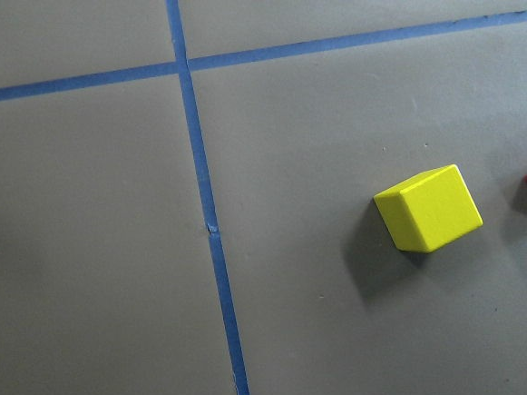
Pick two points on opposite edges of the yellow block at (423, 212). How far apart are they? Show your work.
Actual span ~ 6.3 cm
Edges: (389, 229), (468, 192)
Span in pixels = sqrt((468 - 389)**2 + (229 - 192)**2) = 87 px
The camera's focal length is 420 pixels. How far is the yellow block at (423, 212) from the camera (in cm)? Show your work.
Depth = focal length * actual span / span in pixels = 420 * 6.3 / 87 = 30.4 cm
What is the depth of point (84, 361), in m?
0.327
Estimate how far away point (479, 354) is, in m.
0.354
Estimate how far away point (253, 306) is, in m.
0.340
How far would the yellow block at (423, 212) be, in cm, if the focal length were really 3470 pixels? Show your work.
Depth = focal length * actual span / span in pixels = 3470 * 6.3 / 87 = 251.3 cm
